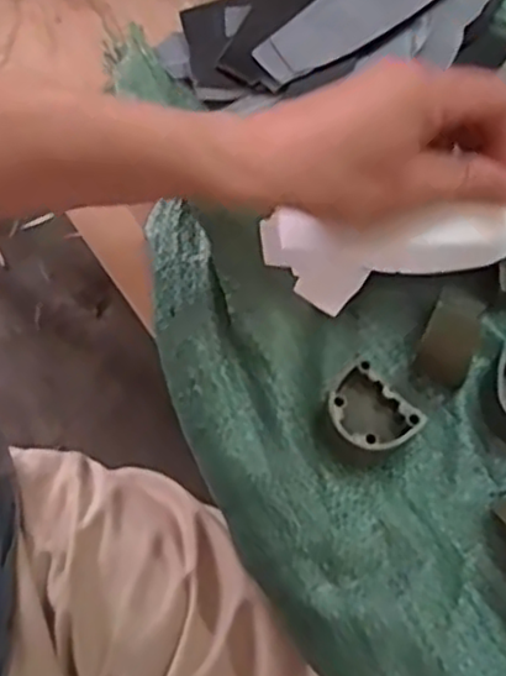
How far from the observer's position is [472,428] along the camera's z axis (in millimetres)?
408

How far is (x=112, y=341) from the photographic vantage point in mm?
1200

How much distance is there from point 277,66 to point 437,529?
0.265 m

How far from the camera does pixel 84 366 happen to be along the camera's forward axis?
120.5 centimetres

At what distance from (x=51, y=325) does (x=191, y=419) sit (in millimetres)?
840

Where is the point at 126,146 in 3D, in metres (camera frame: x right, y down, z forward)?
(-0.057, -0.086, 0.340)

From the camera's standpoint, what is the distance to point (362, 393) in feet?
1.338

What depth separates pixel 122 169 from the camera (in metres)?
0.350

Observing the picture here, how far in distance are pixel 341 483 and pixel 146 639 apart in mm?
142

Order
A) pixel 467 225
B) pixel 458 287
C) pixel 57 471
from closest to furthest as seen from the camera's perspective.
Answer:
pixel 467 225 → pixel 458 287 → pixel 57 471

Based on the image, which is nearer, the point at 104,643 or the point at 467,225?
the point at 467,225

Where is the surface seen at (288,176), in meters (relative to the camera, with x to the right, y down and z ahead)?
(0.016, -0.073, 0.344)

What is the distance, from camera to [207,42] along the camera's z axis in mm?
465

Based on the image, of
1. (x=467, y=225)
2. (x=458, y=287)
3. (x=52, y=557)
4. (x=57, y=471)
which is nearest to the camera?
(x=467, y=225)

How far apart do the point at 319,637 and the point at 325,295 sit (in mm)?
160

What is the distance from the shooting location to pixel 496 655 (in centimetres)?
37.3

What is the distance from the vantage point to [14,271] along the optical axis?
48.52 inches

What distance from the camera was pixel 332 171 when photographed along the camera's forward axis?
344 millimetres

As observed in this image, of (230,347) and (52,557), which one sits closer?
(230,347)

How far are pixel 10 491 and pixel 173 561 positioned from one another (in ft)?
0.346

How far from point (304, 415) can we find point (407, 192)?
125 mm

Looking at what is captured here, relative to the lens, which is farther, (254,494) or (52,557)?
(52,557)

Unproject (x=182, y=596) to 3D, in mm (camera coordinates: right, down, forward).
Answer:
(-40, 138, 455)
